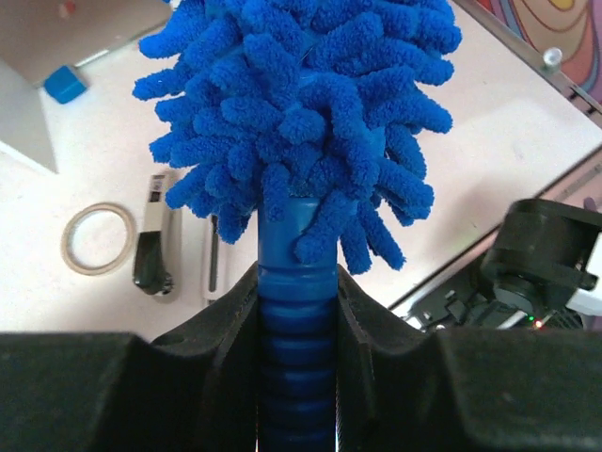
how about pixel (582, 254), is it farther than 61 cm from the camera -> no
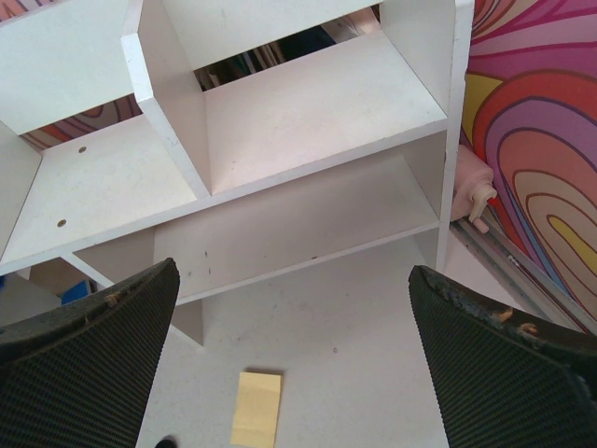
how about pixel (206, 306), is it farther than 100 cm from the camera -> no
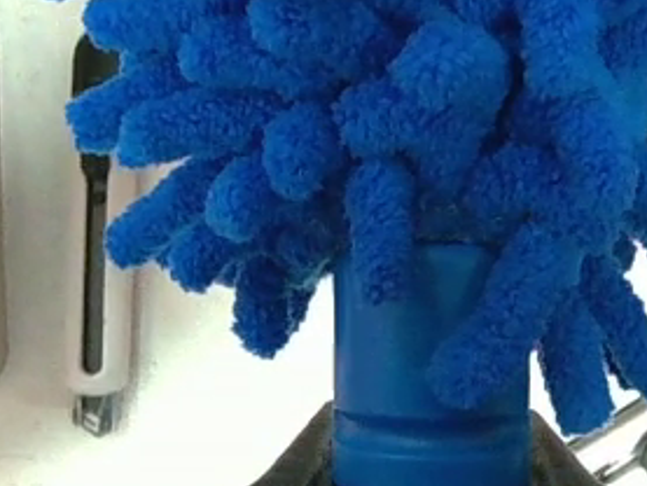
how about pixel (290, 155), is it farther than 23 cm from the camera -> no
